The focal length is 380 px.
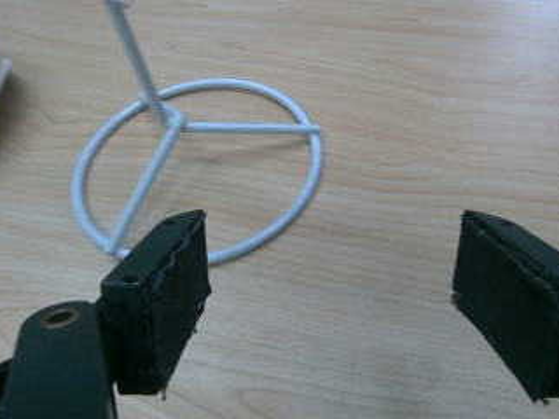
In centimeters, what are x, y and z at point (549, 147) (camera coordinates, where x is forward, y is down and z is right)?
(19.3, -3.3, 14.3)

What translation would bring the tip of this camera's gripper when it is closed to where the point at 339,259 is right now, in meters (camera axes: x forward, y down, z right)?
(0.055, 0.014, 0.013)

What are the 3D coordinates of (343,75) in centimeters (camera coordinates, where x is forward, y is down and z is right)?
(24.5, -8.7, 4.2)

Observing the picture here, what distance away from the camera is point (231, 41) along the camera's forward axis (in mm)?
283

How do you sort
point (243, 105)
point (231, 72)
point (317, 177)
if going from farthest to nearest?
1. point (231, 72)
2. point (243, 105)
3. point (317, 177)

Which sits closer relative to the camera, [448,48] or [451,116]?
[451,116]

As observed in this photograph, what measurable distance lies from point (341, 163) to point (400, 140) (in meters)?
0.04

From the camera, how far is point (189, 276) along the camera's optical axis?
8.6 centimetres

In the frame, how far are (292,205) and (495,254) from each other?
115 mm

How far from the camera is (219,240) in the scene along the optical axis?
7.07 inches

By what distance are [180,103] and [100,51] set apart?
0.10 meters

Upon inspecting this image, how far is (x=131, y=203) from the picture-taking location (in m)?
0.18

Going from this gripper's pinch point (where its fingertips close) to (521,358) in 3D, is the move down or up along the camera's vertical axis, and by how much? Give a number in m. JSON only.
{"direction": "down", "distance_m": 0.021}

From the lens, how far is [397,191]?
0.610 ft

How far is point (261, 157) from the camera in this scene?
20.8cm

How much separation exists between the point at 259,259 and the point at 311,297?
0.03 metres

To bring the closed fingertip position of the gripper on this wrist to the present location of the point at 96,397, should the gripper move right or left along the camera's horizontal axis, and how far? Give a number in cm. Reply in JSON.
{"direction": "left", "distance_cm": 3.8}

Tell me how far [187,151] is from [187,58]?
0.313 ft

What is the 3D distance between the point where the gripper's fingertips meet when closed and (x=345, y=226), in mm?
67

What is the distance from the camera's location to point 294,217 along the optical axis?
18.0 cm

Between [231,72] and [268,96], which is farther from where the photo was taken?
[231,72]

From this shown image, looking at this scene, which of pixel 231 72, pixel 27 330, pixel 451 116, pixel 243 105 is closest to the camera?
pixel 27 330

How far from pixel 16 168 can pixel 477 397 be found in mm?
255

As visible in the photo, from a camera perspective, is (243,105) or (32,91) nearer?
(243,105)

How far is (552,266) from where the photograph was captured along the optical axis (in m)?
0.07

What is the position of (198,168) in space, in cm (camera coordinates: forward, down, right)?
(20.8, -2.2, -4.4)

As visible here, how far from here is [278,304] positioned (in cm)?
15.8
